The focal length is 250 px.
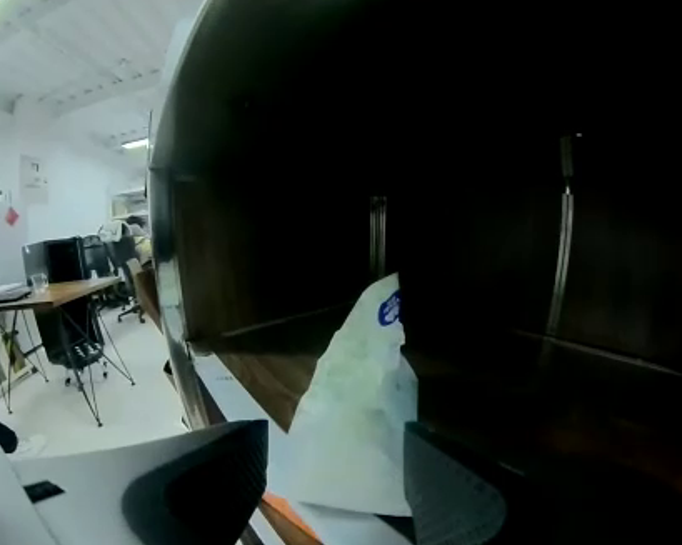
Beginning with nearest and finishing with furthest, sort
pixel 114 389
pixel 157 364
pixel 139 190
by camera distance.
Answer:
pixel 114 389 < pixel 157 364 < pixel 139 190

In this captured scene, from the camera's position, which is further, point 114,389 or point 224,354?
point 114,389

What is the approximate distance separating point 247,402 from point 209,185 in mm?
278

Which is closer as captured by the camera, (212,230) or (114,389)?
(212,230)

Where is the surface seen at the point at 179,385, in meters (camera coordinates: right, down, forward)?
(-0.232, 0.157, 0.300)

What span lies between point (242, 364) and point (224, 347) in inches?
2.29

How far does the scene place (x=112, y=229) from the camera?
7.263ft

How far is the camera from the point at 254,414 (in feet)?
0.556

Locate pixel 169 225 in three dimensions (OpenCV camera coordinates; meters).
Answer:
(-0.214, -0.062, 0.280)

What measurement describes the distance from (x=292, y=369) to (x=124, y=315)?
3.370 m

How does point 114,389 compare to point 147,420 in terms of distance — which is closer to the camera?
point 147,420

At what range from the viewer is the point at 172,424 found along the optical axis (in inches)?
39.13

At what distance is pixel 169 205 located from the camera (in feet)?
0.907

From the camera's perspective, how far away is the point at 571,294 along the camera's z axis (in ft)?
0.932

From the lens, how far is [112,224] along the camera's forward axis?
2.208 metres

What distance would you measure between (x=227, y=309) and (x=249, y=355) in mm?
101

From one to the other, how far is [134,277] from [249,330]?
0.658 ft

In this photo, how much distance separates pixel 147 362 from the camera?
1548 mm

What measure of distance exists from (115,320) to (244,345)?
3.188 meters

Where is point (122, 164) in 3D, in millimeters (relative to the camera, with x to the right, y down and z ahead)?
(-3272, -1716, 2996)

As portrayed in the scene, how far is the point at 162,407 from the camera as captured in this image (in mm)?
1102

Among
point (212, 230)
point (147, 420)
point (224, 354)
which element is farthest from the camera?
point (147, 420)

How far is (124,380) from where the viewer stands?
4.180ft
